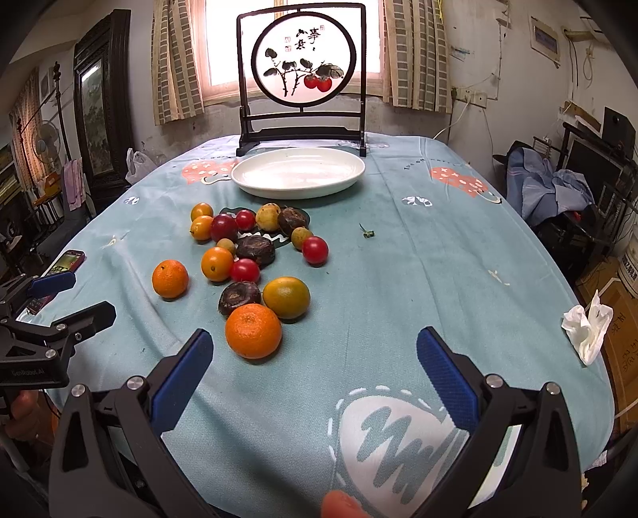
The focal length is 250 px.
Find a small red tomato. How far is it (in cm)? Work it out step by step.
Position in the image: (313, 249)
Opposite edges: (315, 236), (315, 264)
Span in pixels = 264 - 236 = 28 px
Actual span: about 3.1 cm
Depth = focal length * actual span / span in pixels = 250 * 3.1 / 28 = 27.7 cm
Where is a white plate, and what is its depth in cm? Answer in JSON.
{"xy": [293, 173], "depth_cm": 48.1}
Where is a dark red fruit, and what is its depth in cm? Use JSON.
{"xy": [324, 85], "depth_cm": 53.3}
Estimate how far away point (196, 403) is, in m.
0.146
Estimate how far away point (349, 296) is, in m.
0.238
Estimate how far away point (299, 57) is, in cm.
49.3
